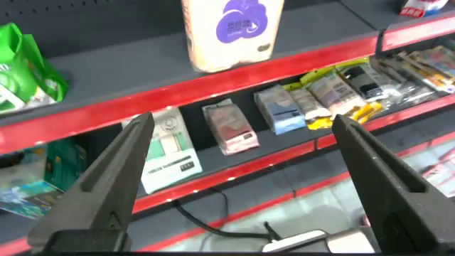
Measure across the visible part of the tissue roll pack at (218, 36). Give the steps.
True size ≈ 14.4 cm
Edges: (186, 36), (275, 36)
Apparent size = 275 - 186 = 89 px
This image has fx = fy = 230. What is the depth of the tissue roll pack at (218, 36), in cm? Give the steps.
Distance from the camera = focal length · true size / apparent size = 230 · 14.4 / 89 = 37.2 cm
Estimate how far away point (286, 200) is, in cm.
114.2
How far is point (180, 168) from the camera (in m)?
0.701
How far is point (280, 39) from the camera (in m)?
0.450
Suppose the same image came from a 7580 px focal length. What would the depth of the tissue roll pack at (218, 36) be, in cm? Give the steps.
Distance from the camera = focal length · true size / apparent size = 7580 · 14.4 / 89 = 1226.4 cm
